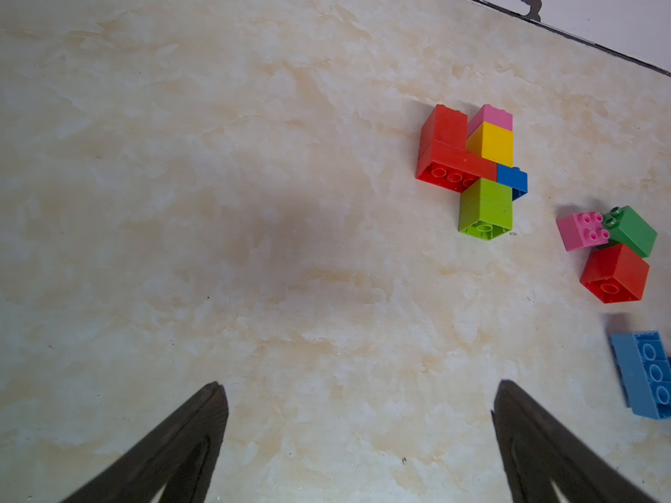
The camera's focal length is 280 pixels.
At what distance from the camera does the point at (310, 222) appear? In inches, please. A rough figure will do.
It's roughly 9 inches from the lens.
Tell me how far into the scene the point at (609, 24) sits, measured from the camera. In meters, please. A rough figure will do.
Approximately 0.37 meters.
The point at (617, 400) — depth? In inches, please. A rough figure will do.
9 inches or so.
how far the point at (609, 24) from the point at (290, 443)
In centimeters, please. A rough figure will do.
Best guess: 63 centimeters.
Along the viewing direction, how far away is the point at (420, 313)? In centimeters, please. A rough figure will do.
About 23 centimeters from the camera.
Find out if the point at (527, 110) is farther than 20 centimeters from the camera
yes
